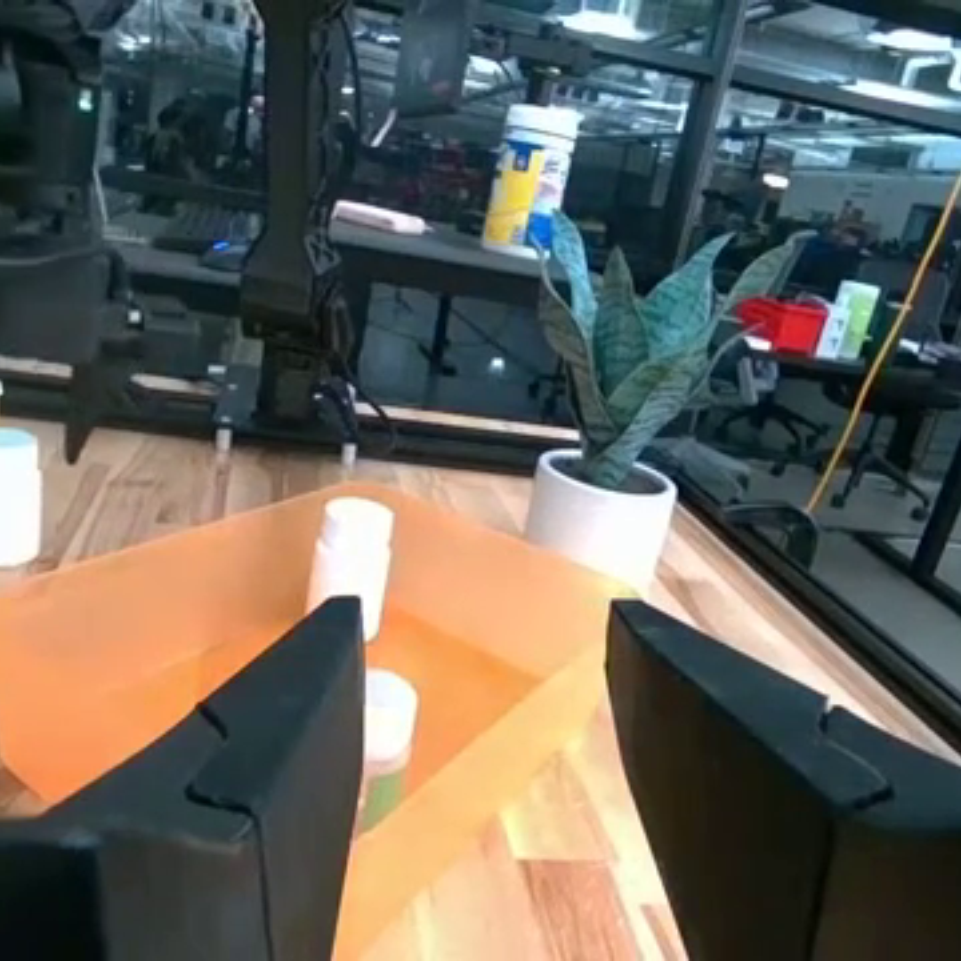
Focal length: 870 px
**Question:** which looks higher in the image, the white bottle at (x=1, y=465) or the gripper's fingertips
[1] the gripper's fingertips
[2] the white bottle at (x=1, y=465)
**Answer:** 2

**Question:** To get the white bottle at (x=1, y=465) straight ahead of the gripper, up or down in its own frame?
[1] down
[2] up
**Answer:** 1

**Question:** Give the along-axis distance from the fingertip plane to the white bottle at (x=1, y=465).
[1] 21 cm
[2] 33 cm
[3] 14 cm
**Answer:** 2

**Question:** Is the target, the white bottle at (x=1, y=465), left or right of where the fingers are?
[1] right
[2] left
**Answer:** 2

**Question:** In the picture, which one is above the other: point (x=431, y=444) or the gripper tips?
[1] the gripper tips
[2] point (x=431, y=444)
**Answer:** 2

